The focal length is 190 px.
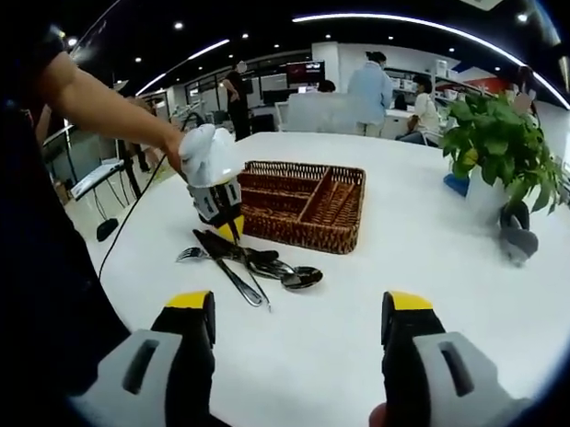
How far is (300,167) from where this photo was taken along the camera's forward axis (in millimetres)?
521

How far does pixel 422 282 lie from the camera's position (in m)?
0.232

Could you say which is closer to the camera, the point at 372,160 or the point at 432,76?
the point at 372,160

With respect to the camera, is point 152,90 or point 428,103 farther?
point 152,90

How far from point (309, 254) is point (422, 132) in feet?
6.981

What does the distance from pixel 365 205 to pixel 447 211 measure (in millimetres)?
224

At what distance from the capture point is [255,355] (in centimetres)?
18.6

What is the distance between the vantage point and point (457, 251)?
25.7 cm

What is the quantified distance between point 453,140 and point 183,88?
6.949 meters

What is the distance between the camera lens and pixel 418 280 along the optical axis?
0.237 meters

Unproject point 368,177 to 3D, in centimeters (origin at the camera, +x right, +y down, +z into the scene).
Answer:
(24.9, -10.8, 53.5)

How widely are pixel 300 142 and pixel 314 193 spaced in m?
0.616

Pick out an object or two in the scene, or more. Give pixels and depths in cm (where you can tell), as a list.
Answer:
- table [414, 259]: 27.1 cm
- potted plant [497, 140]

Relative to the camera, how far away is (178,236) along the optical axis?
0.388 metres

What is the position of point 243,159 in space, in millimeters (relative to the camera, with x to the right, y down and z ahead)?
(-173, -222, 773)

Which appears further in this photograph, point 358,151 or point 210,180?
point 358,151

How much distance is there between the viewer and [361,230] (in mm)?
351

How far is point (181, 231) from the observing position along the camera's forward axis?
40.3 centimetres
